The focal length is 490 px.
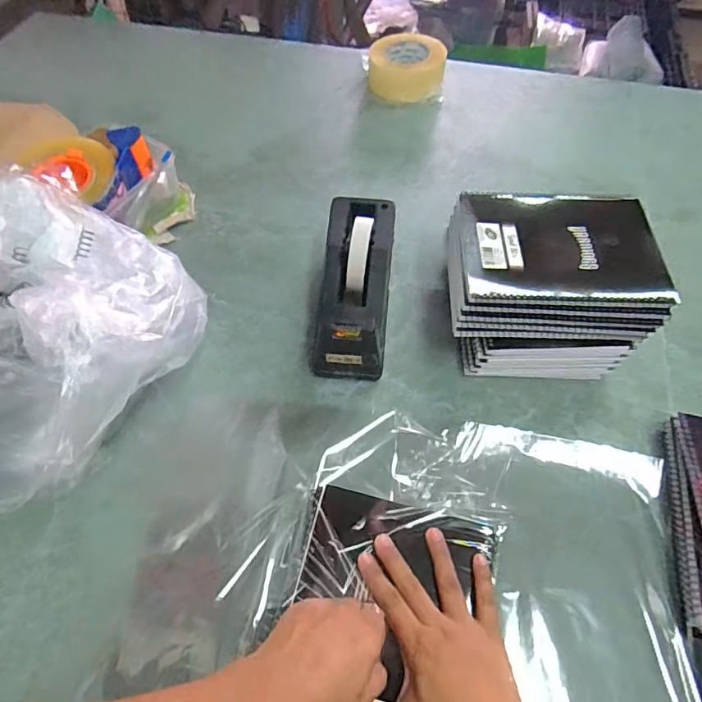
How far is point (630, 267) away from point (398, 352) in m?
0.255

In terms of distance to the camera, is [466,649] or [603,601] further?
[603,601]

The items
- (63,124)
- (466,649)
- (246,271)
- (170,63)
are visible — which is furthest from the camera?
(170,63)

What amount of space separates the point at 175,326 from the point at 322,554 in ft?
0.768

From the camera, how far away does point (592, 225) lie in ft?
1.737

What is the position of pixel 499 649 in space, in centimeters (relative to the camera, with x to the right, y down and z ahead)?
(10.5, 21.2, 35.2)

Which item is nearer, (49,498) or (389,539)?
(389,539)

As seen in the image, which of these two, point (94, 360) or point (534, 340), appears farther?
point (534, 340)

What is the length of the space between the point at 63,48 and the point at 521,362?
1101 millimetres

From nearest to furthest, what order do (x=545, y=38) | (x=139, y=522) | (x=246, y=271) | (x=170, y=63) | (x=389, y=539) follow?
1. (x=389, y=539)
2. (x=139, y=522)
3. (x=246, y=271)
4. (x=170, y=63)
5. (x=545, y=38)

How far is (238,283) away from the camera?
656mm

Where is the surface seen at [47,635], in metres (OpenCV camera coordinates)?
(-0.266, 0.250, 0.434)

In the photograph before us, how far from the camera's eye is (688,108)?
35.53 inches

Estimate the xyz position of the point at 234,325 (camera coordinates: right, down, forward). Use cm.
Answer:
(-14.4, -3.1, 61.1)

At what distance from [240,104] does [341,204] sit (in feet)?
1.478

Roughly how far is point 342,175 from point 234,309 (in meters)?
0.300

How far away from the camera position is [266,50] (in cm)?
98.5

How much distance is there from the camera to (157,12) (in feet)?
6.878

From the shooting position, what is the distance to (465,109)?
2.920ft

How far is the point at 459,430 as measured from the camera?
52.2 centimetres

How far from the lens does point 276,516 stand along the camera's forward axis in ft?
1.558

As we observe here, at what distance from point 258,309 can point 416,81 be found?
0.537 metres

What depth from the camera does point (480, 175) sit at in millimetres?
779
